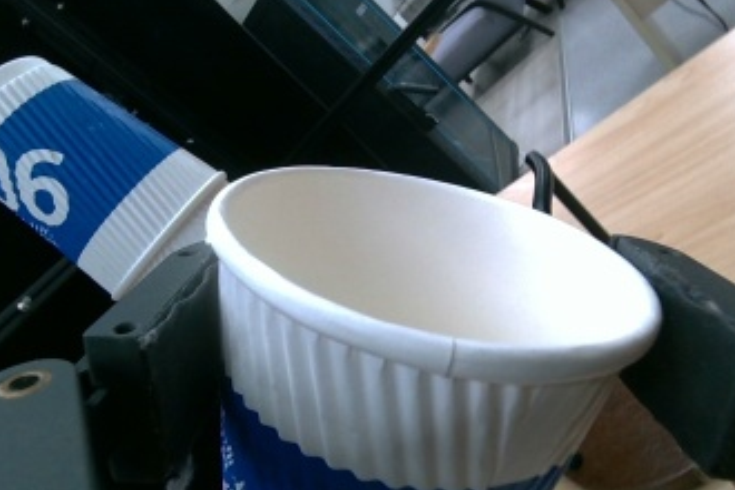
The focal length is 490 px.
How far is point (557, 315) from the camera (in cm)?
9.2
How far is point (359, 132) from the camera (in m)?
1.408
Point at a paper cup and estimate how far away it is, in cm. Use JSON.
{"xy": [353, 286], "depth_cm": 10.8}
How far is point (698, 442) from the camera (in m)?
0.070
